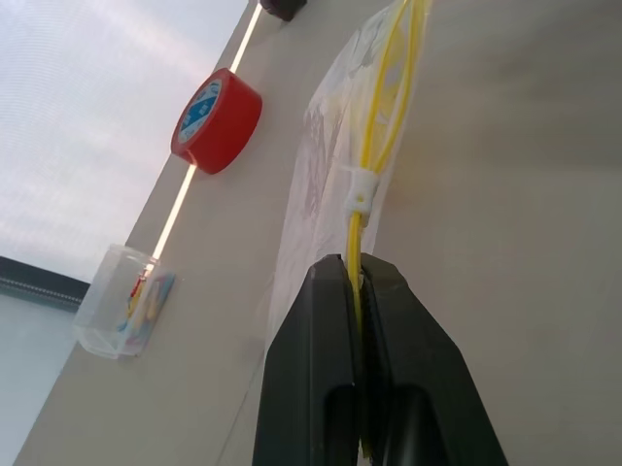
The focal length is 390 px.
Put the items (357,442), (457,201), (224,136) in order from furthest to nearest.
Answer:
(224,136) → (457,201) → (357,442)

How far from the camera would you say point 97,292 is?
39.8 cm

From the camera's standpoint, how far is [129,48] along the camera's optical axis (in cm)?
67.2

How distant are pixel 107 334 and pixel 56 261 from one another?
1.301ft

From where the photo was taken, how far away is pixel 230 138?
0.40 meters

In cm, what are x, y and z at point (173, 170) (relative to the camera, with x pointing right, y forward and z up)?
(-19.4, 54.4, 9.3)

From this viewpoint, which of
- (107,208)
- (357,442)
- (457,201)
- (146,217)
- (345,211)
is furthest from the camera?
(107,208)

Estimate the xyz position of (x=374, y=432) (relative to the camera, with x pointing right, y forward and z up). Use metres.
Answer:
(0.011, 0.065, -0.034)

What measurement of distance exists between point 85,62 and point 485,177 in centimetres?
70.5

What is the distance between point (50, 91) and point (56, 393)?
18.50 inches

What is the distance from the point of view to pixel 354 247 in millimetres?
84

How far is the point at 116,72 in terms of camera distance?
2.186ft

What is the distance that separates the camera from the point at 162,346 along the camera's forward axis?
33.6 cm

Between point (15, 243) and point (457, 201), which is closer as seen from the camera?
point (457, 201)

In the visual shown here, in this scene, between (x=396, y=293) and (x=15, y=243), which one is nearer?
(x=396, y=293)

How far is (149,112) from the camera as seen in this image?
706 mm

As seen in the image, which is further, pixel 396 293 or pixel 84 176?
pixel 84 176

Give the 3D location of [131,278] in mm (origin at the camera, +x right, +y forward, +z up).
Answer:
(-186, 399, -44)

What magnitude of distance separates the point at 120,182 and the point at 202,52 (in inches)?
11.65

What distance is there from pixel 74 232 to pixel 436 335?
0.75 m

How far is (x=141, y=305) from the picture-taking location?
1.187 ft

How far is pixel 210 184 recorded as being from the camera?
421 mm

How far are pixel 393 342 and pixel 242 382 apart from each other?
0.643ft
